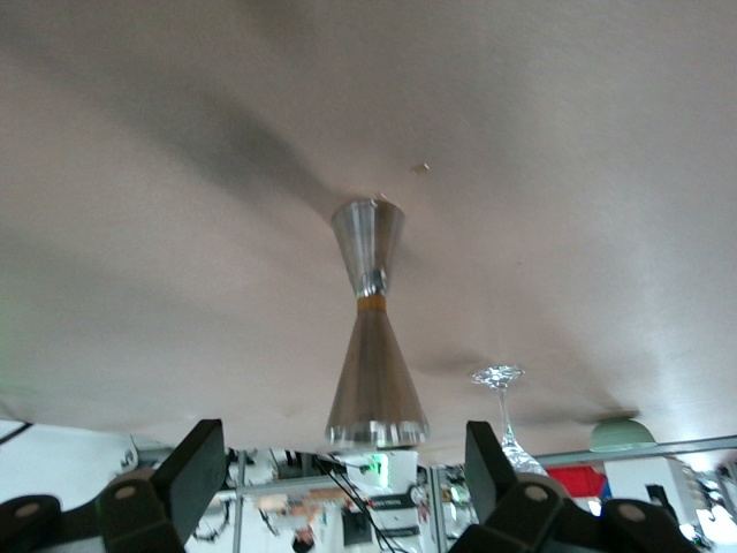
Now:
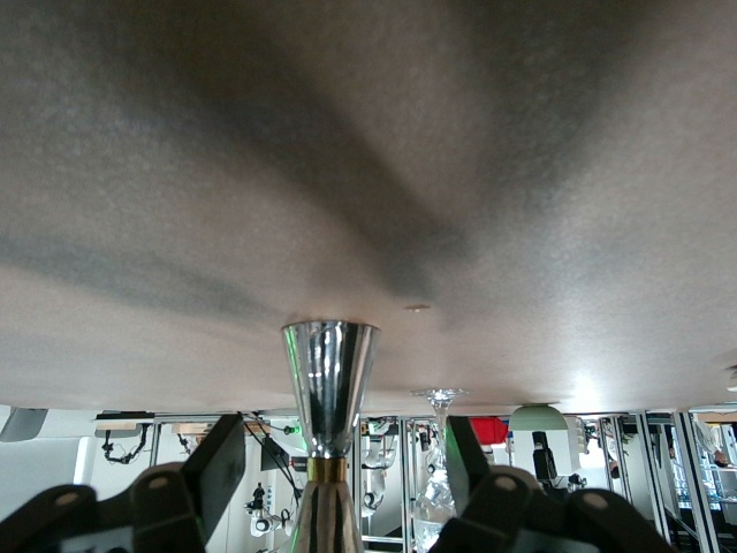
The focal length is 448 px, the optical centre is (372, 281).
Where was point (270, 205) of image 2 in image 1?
[306, 42]
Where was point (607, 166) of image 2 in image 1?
out of view
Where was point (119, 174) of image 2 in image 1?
[233, 22]
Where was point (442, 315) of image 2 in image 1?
[444, 181]
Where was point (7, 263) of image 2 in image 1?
[166, 131]
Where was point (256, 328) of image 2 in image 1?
[313, 222]
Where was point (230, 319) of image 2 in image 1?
[294, 205]
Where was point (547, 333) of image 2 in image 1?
[541, 211]
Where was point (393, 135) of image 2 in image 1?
out of view
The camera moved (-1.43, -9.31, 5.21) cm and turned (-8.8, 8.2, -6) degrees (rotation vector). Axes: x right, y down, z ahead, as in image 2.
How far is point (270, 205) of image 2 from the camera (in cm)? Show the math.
Same point in image 1: (306, 42)
Lens distortion: small
With the camera's turn undone = (306, 42) rotated by (8.8, -8.2, 6) degrees = (261, -75)
Parallax in y = -75 - 205 = -280 px
Pixels from centre = -75 - 281 = -356 px
Depth = (focal length * move down - pixels from centre * move ahead) / parallax = (448 * (-9.31) - (-356) * 5.21) / (-280) = (-4170.88 - (-1854.76)) / (-280) = -2316.12 / (-280) = 8.3 cm
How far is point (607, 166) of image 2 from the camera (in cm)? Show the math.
Same point in image 1: out of view, so can't triangulate
Depth by eye: about 7.0 cm
